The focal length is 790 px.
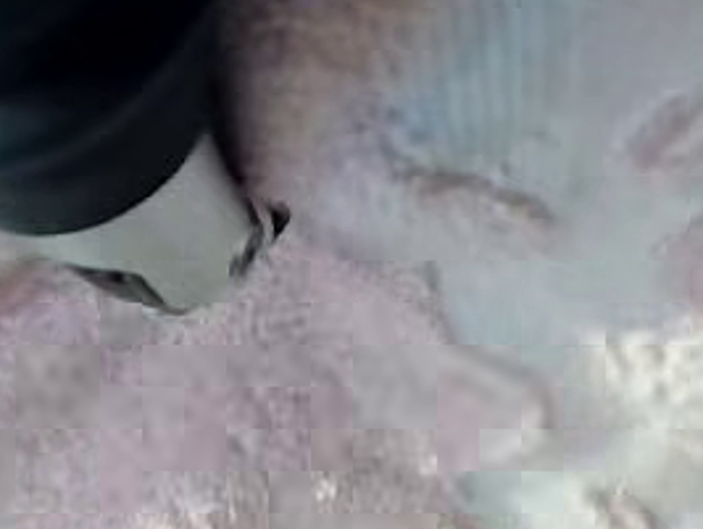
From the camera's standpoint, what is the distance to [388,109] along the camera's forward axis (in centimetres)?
9.1

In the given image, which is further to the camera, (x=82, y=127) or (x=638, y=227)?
(x=638, y=227)

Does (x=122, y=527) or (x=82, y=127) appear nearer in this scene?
(x=82, y=127)

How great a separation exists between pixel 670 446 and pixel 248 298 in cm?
6.0

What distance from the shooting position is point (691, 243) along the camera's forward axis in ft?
0.320

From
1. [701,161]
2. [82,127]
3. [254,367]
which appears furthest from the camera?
[254,367]

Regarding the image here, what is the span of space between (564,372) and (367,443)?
3.0 centimetres

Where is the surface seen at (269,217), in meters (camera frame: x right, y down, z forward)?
(-0.010, -0.006, 0.100)

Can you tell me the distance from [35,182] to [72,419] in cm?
5.5

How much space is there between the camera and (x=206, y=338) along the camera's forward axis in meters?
0.113

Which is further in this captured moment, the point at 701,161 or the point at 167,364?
the point at 167,364

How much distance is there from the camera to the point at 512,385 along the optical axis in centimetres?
11.1

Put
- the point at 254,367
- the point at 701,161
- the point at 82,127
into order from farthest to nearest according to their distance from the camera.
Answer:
the point at 254,367 > the point at 701,161 > the point at 82,127

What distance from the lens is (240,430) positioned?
0.117m

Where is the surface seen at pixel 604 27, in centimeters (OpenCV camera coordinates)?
(2.8, -2.6, 8.5)

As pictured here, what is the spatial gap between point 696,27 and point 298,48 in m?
0.044

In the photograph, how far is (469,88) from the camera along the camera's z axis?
8.9 cm

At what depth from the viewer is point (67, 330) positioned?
4.39 inches

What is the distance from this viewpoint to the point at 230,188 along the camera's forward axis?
9.2 centimetres

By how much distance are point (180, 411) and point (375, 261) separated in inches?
1.48

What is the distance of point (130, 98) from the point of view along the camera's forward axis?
0.219 ft

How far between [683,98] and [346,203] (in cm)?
4.1

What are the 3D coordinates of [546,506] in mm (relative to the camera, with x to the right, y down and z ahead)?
(28, 34, 118)
